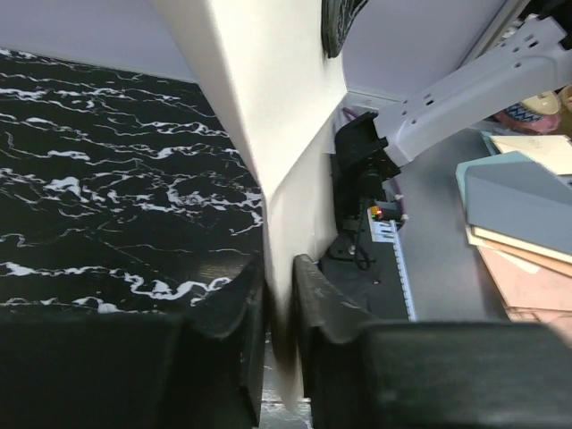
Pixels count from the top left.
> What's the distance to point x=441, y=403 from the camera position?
0.029 metres
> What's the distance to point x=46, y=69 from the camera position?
0.568 metres
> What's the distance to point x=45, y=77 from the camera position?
0.558 metres
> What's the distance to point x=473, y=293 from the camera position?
0.515 metres
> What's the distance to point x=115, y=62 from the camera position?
0.615 metres
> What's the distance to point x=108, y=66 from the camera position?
0.606 metres
